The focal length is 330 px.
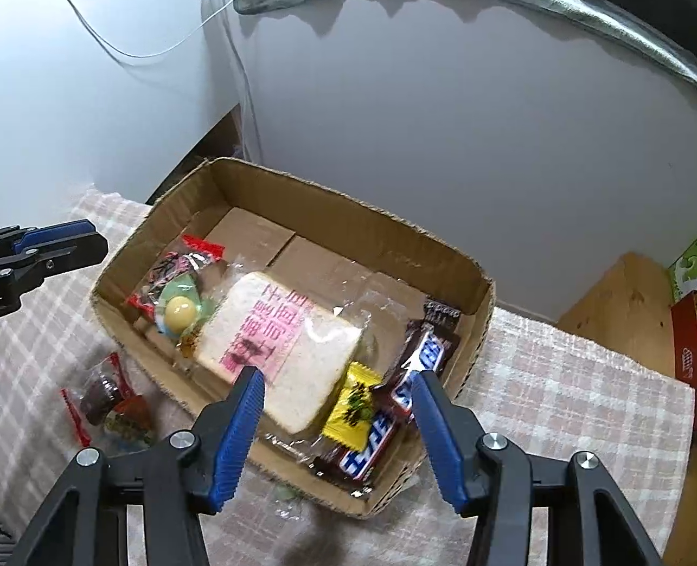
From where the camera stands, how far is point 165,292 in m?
0.23

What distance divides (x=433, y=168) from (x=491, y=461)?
670 mm

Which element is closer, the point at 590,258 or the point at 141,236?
the point at 141,236

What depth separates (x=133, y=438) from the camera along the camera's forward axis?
197 millimetres

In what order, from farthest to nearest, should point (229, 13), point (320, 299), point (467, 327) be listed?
point (229, 13)
point (320, 299)
point (467, 327)

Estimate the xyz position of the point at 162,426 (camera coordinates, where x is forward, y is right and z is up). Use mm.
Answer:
(215, -144, -112)

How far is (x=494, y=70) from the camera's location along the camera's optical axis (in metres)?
0.42

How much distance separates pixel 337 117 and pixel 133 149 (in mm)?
405

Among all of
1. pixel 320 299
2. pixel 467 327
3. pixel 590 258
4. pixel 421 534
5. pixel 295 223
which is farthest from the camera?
pixel 590 258

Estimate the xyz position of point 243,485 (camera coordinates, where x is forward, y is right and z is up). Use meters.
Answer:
(0.195, -0.073, -0.142)

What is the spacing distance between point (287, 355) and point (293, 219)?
0.13m

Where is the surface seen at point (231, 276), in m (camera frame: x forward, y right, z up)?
(0.231, -0.084, 0.005)

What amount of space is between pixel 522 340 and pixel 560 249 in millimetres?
584

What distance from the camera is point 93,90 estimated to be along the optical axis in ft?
1.06

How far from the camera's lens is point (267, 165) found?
0.84m

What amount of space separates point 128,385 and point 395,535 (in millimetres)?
241

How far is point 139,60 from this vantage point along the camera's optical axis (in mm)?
375

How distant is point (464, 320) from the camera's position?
24.3 centimetres

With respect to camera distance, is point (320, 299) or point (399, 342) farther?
point (320, 299)

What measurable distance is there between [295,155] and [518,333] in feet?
2.26

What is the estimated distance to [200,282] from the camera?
0.828 ft

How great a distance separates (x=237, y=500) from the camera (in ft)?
0.62

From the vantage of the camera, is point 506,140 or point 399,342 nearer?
point 399,342
